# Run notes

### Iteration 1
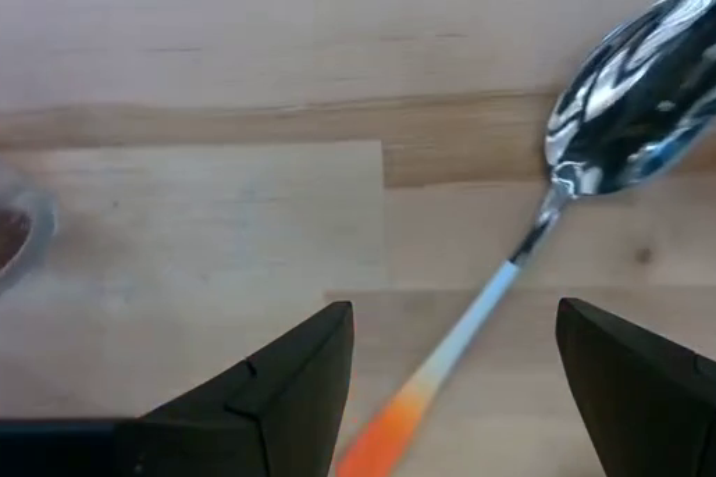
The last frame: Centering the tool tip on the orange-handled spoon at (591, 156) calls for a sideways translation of 3.2 centimetres to the right.

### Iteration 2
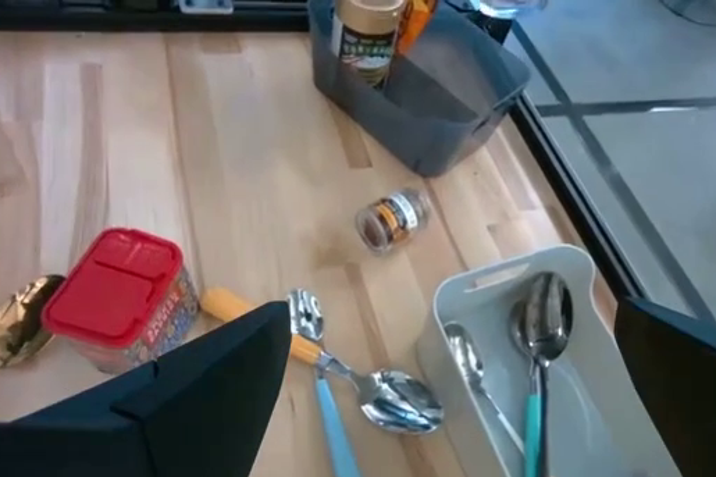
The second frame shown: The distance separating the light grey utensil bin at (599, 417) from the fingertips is 30.5 centimetres.
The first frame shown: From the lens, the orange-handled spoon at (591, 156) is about 11.5 centimetres away.
